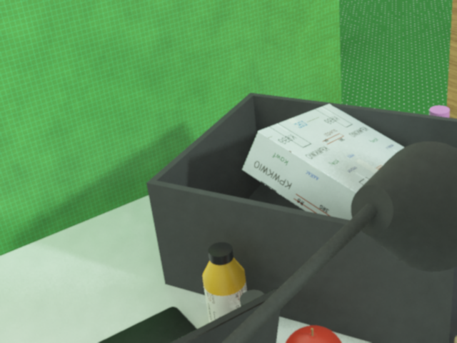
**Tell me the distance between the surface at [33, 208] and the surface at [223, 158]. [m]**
The surface at [223, 158] lies at a distance from the surface at [33, 208] of about 0.343 metres.

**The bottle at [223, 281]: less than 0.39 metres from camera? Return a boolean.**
False

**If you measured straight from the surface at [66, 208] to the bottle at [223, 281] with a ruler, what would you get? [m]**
Taking depth into account, the surface at [66, 208] and the bottle at [223, 281] are 0.460 metres apart.

